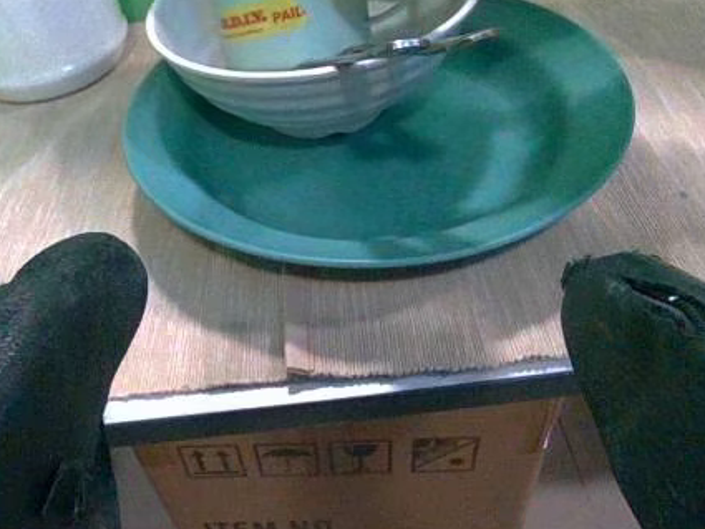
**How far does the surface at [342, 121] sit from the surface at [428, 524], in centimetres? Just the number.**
44.9

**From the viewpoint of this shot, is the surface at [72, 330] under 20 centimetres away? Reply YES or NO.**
YES

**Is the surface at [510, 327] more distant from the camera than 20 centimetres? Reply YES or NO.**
YES

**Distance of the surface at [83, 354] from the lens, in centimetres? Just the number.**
7.9

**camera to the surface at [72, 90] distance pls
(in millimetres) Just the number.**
397

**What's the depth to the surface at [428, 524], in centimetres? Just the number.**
63.7

